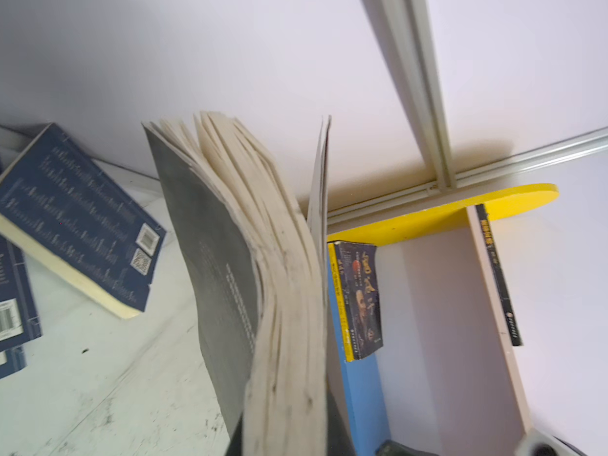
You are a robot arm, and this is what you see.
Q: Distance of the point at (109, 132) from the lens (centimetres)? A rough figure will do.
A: 39 centimetres
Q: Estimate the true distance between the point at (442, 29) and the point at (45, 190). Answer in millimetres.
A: 409 millimetres
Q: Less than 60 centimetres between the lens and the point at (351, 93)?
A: yes
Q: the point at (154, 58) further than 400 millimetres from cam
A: no
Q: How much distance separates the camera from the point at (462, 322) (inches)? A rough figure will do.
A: 28 inches
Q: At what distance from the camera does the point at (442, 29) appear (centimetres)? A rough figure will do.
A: 31 centimetres
